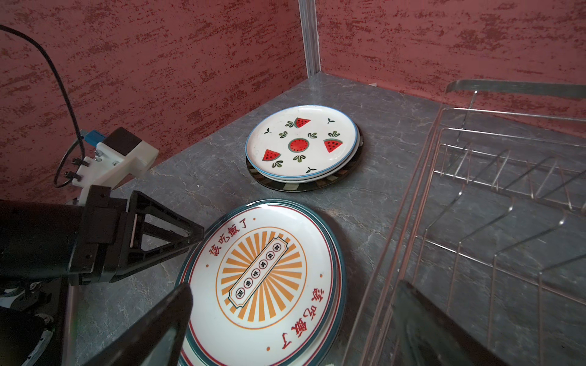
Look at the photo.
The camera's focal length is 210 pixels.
**Quick one: depth of point [314, 324]? In mm, please. Reply in plain English.**
The distance from the camera to point [314, 324] is 196 mm.

**camera-to-point [381, 146] minus camera-to-point [267, 320]? In mm, please. Reply in plain English.**
Along the depth axis, point [381, 146] lies beyond point [267, 320] by 171 mm.

**Camera-to-point [206, 300] range? In mm, please. Reply in plain English.**
The depth of point [206, 300] is 242 mm.

**Find the distance between point [172, 267] and the camera. In mm, please. Reply in plain English.**
From the lens, point [172, 267] is about 307 mm away.

**what is distance of point [348, 255] to the camera
In mm, please. Reply in plain English.**
Along the camera's viewing axis, point [348, 255] is 266 mm out.

**Tell me the distance from the viewpoint to point [193, 172]. In mm, please. Reply in plain English.**
In camera coordinates, point [193, 172] has a depth of 451 mm.

